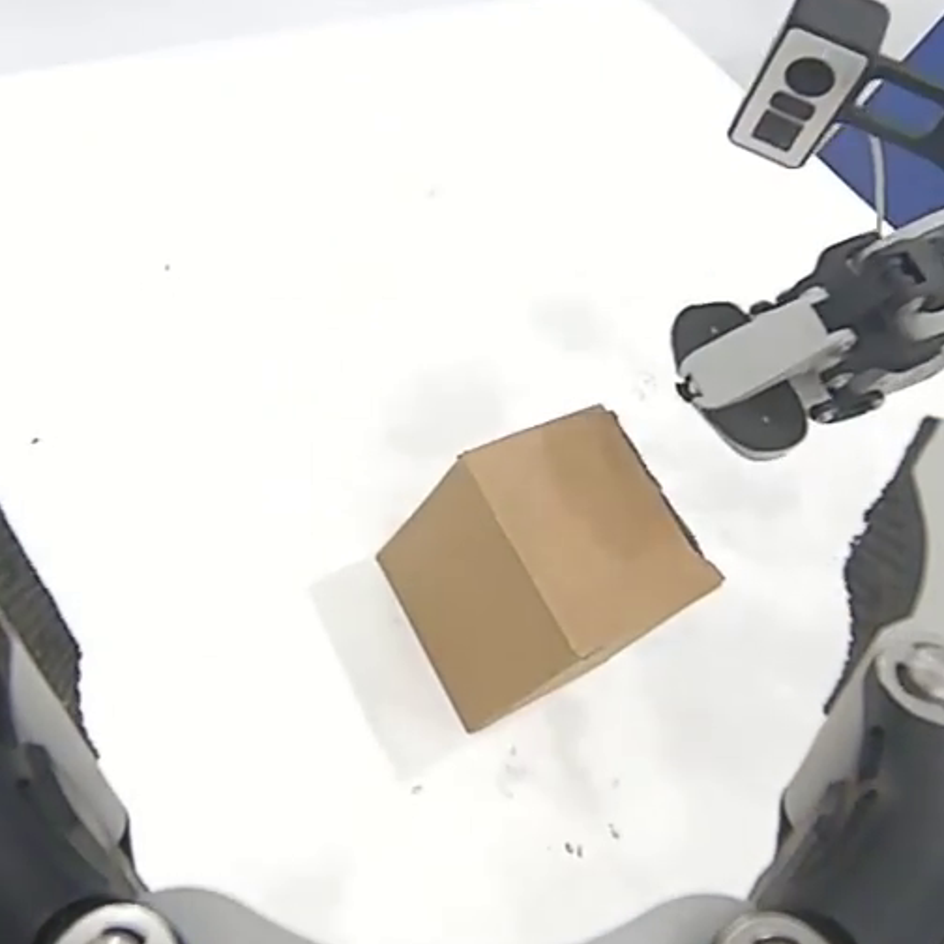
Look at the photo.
Is there a carton in view?
yes

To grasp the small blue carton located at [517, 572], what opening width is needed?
I don't see any small blue carton in this image.

